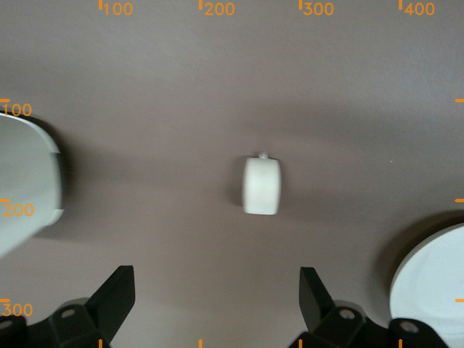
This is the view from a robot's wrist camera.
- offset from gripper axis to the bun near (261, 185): Right: 38 millimeters, up: 42 millimeters
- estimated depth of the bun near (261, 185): 291 millimeters
